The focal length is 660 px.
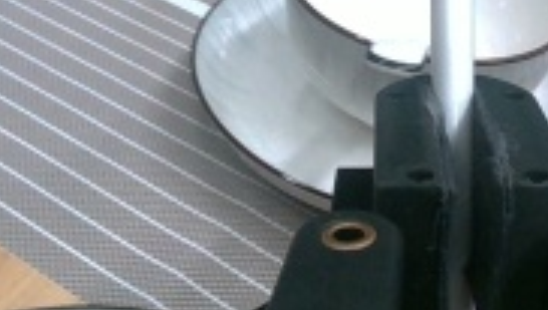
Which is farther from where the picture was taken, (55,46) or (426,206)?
(55,46)

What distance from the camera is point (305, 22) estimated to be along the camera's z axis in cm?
23.6

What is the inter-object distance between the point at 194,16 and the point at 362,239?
0.295 meters

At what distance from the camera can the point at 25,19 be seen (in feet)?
1.129

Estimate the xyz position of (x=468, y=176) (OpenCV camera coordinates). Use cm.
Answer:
(2.9, 0.3, 9.5)

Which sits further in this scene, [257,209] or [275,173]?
[257,209]

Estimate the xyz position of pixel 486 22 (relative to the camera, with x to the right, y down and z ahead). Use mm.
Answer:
(96, -60, 284)

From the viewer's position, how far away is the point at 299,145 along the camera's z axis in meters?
0.276

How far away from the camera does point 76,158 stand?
279 millimetres

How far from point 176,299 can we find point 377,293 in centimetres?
17.9

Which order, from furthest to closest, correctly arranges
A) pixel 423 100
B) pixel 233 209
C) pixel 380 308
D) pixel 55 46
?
1. pixel 55 46
2. pixel 233 209
3. pixel 423 100
4. pixel 380 308

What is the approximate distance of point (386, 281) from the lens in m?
0.066

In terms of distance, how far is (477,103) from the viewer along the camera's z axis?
0.096m

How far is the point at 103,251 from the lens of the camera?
248 millimetres

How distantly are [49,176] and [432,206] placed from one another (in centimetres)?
22.0

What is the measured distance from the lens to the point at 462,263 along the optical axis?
94mm

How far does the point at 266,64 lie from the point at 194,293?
0.379 ft

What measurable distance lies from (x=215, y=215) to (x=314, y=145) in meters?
0.050

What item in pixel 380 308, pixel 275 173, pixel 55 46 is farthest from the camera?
pixel 55 46

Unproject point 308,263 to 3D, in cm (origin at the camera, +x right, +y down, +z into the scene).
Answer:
(0.4, 1.1, 6.9)

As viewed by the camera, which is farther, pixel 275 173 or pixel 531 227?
pixel 275 173

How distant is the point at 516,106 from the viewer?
9.3 cm

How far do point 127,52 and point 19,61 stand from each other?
0.153 ft
